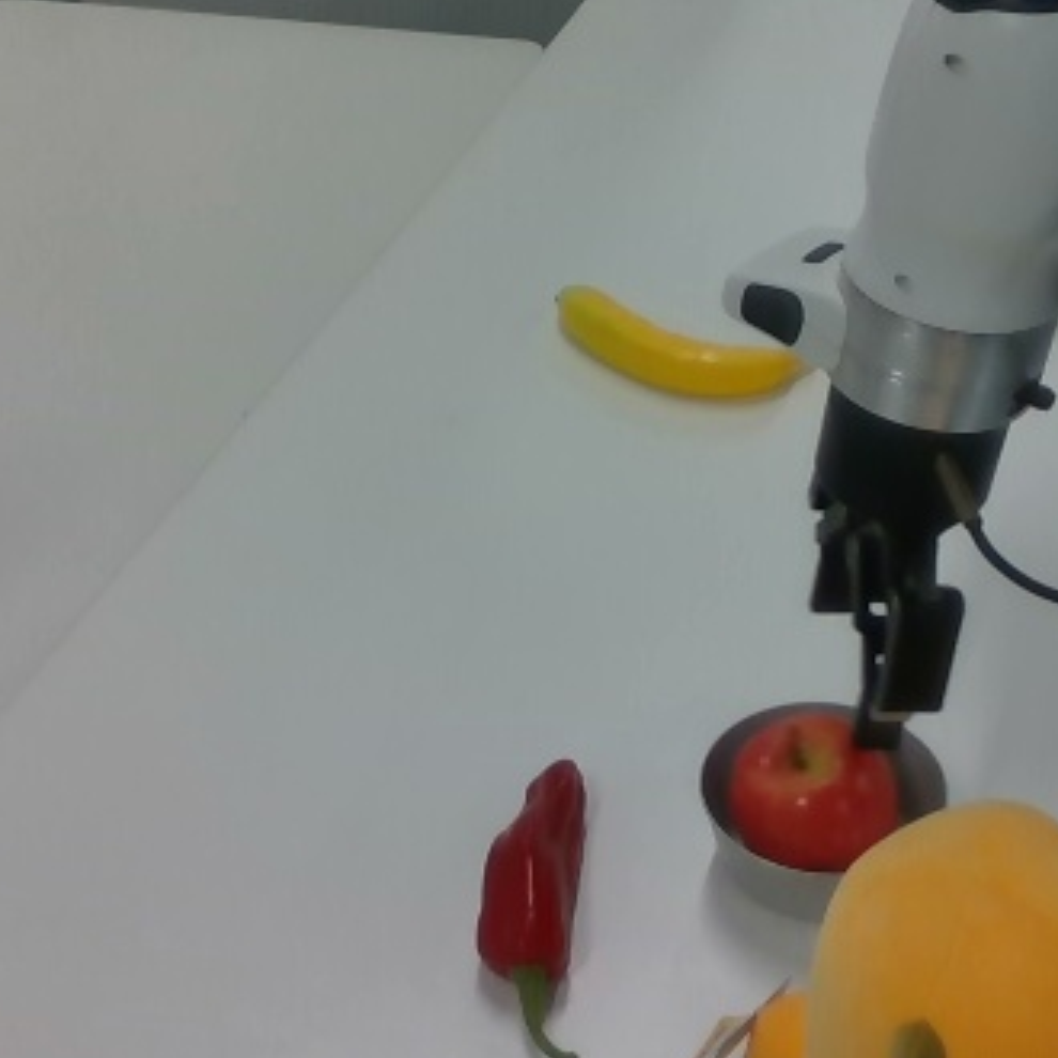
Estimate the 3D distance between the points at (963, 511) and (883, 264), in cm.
12.1
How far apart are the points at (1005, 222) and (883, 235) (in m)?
0.051
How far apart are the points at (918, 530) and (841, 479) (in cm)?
3.7
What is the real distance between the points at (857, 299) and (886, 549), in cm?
11.6
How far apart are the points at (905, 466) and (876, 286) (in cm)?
7.9
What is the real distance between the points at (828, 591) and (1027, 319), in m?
0.226
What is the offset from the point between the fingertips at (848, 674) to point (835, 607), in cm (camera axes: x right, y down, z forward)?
0.0, -2.9, 3.3
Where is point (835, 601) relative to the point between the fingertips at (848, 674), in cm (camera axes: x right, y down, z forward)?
-0.1, -3.2, 3.0
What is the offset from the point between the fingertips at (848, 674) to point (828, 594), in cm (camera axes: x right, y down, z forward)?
-0.4, -3.5, 2.8
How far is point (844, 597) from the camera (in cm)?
92.9
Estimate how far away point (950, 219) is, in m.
0.706
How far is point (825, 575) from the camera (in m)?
0.919
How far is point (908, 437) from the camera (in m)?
0.777
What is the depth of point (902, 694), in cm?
81.2
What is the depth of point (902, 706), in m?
0.810
